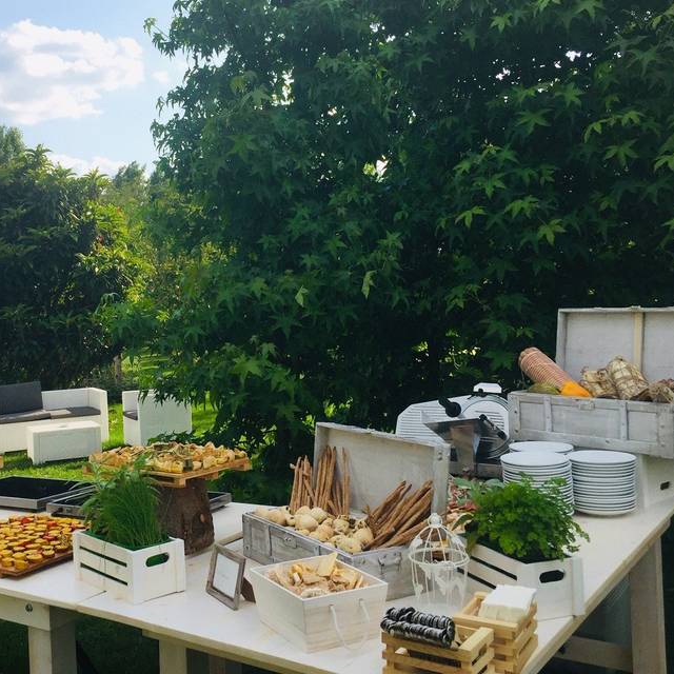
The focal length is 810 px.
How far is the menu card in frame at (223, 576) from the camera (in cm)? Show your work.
Opposite edges: (230, 549), (221, 602)
Physical span ≈ 16.3 cm
Span in the image = sqrt((230 - 221)^2 + (602 - 549)^2) = 54 px
Distance = focal length * physical span / span in the image = 810 * 16.3 / 54 = 244.5 cm
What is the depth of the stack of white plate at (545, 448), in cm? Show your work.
Opposite edges: (508, 445), (573, 448)
Physical span ≈ 28.5 cm
Span in the image = sqrt((573 - 508)^2 + (448 - 445)^2) = 65 px
Distance = focal length * physical span / span in the image = 810 * 28.5 / 65 = 355.2 cm
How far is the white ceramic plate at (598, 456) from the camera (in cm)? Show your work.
Opposite edges: (567, 455), (636, 458)
Physical span ≈ 28.4 cm
Span in the image = sqrt((636 - 567)^2 + (458 - 455)^2) = 69 px
Distance = focal length * physical span / span in the image = 810 * 28.4 / 69 = 333.4 cm
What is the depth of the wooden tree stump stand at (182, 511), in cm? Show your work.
Opposite edges: (186, 480), (198, 554)
Physical span ≈ 26.9 cm
Span in the image = sqrt((198 - 186)^2 + (554 - 480)^2) = 75 px
Distance = focal length * physical span / span in the image = 810 * 26.9 / 75 = 290.5 cm
